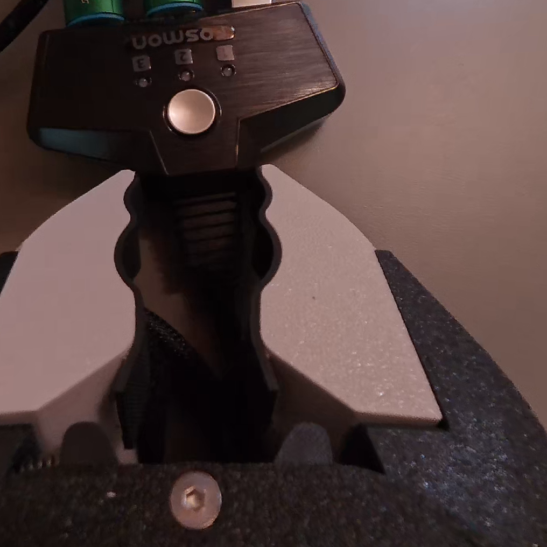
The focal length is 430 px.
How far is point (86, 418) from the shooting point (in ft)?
0.225

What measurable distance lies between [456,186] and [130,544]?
14.1cm

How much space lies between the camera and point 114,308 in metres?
0.078

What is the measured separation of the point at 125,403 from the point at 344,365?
37 mm

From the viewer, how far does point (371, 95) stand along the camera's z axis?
0.505ft

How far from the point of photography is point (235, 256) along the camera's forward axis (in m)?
0.130

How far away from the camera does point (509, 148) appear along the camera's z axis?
158mm

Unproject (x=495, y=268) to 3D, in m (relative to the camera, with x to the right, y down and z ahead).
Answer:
(0.068, -0.004, 0.152)

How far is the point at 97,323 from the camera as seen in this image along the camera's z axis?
0.246 ft

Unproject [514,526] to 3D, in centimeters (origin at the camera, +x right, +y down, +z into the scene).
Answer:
(2.7, 2.9, 6.3)

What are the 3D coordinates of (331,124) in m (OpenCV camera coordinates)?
(0.020, -0.053, 0.151)

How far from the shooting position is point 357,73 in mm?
154

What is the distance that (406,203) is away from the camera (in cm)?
15.1

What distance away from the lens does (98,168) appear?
0.454ft
